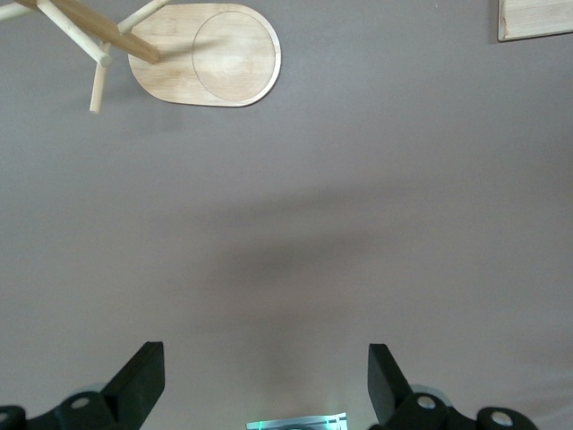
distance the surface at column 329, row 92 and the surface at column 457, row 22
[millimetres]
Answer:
roughly 201 mm
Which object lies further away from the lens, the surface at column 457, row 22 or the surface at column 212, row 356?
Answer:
The surface at column 212, row 356 lies farther out.
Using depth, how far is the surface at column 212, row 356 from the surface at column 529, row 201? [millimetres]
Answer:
It's about 602 mm.
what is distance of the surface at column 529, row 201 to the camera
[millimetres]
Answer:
It's roughly 555 mm from the lens.
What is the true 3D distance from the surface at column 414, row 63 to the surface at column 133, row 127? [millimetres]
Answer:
Just about 429 mm.
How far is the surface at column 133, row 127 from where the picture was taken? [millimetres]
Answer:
525 mm, roughly.
